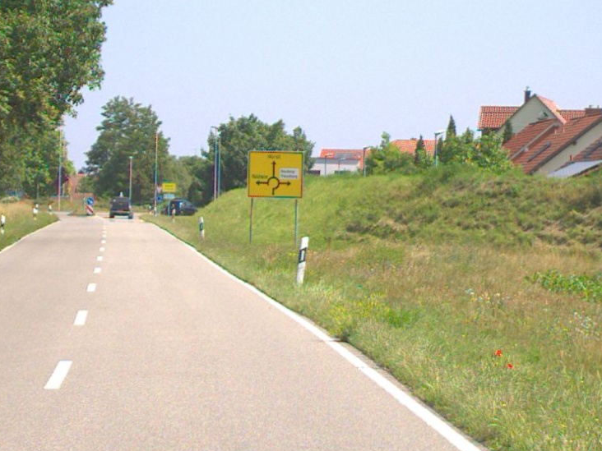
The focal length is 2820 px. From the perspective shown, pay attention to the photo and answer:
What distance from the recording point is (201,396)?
2228cm

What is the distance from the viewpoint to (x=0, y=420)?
1978 cm

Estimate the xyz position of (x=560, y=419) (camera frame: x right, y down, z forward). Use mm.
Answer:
(1601, 1190, 17402)

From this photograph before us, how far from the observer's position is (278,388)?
23.4 meters

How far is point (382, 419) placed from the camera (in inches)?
781

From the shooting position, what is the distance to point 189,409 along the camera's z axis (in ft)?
68.0

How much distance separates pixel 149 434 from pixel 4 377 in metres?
6.15

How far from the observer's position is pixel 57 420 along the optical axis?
1977 cm

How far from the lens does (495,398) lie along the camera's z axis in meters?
19.6

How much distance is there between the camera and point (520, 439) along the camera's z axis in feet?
58.6

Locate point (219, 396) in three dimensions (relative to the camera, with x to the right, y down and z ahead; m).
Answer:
(-0.64, 1.34, 22.26)

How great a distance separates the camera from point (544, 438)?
16.6 metres

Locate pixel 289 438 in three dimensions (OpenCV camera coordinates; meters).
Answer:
(-0.07, 1.38, 18.31)
